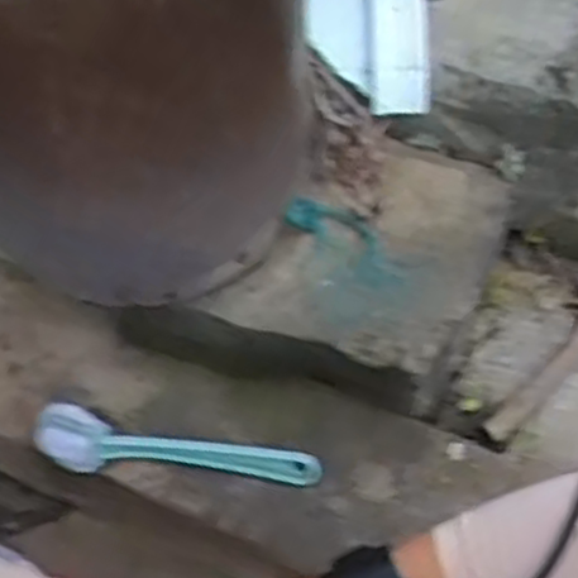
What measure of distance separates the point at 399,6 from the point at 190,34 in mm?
322

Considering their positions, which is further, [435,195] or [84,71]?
[435,195]

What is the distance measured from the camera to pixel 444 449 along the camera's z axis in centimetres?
70.8

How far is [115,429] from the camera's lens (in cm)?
70.4

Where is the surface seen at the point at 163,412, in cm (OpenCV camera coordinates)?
(-10.0, 9.9, 74.1)

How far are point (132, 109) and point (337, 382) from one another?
0.33 metres

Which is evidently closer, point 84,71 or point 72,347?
point 84,71

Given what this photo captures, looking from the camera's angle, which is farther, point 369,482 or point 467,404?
point 467,404

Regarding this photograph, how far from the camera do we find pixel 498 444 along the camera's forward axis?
742mm

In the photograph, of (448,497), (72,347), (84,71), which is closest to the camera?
(84,71)

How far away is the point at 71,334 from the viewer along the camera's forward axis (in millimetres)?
763

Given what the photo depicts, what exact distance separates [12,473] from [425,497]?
37.6 cm

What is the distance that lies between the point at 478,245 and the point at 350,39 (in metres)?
0.18

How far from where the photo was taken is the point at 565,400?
764 millimetres

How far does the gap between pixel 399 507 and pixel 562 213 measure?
0.28 metres

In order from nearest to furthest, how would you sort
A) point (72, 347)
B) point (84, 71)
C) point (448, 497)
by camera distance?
point (84, 71) → point (448, 497) → point (72, 347)

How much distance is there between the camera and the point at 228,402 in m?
0.75

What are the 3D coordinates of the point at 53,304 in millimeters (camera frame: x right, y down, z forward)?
(-198, 13, 775)

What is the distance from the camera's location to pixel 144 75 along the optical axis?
0.45 meters

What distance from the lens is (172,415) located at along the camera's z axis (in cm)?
74.0

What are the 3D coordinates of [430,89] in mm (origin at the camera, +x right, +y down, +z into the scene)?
(107, -152, 718)

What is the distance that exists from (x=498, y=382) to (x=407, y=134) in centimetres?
21.6

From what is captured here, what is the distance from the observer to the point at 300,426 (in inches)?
29.15
